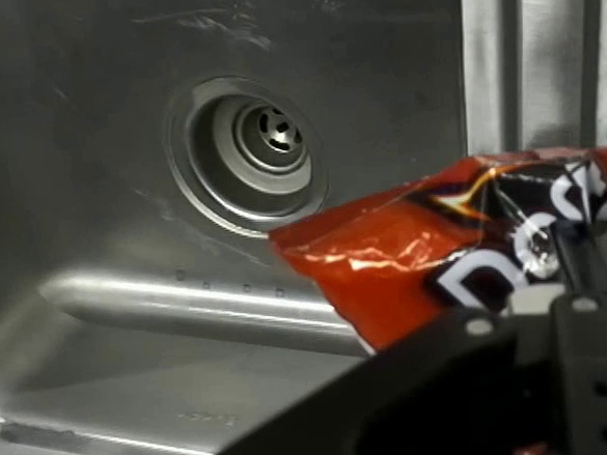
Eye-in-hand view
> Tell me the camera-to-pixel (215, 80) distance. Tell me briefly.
It's roughly 482 millimeters from the lens.
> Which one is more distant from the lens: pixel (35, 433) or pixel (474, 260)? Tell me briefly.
Pixel (35, 433) is the farther one.
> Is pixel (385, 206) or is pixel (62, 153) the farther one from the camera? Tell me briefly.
Looks like pixel (62, 153).
